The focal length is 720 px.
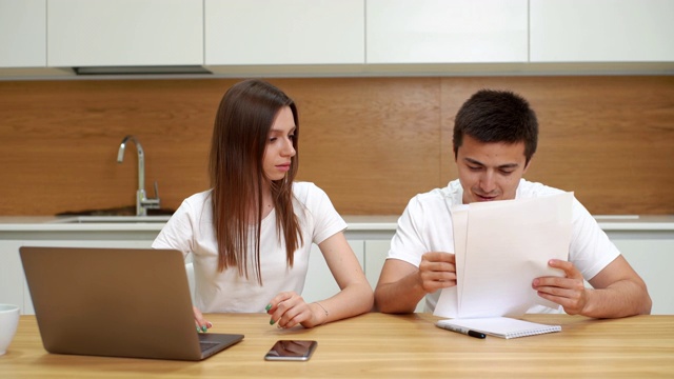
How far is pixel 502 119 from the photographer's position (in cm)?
173

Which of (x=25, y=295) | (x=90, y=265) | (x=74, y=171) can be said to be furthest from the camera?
(x=74, y=171)

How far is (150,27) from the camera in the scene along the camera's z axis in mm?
3033

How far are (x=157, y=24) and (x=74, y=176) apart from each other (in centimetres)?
90

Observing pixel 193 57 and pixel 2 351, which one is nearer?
pixel 2 351

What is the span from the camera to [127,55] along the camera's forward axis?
10.0ft

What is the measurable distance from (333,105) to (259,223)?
1669 millimetres

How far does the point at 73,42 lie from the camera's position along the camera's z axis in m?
3.06

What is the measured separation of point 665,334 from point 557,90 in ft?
7.02

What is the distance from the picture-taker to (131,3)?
3.03m

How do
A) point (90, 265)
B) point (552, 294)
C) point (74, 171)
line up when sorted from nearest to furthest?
point (90, 265), point (552, 294), point (74, 171)

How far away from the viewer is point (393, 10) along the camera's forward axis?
9.79ft

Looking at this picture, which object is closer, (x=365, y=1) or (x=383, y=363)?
(x=383, y=363)

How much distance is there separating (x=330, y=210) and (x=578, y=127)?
1860 millimetres

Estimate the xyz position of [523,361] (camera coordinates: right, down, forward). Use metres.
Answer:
(0.29, 0.27, 1.13)

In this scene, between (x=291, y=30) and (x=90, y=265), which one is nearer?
(x=90, y=265)

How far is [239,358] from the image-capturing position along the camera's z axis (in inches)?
46.0

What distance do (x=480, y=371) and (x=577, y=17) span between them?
7.39 feet

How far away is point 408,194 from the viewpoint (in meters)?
3.36

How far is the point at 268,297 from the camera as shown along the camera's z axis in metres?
1.83

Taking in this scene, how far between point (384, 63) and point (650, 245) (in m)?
1.27

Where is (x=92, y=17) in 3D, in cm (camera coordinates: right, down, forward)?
(-104, -73, 305)

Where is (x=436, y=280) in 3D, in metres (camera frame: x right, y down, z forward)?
(0.20, 0.18, 1.43)
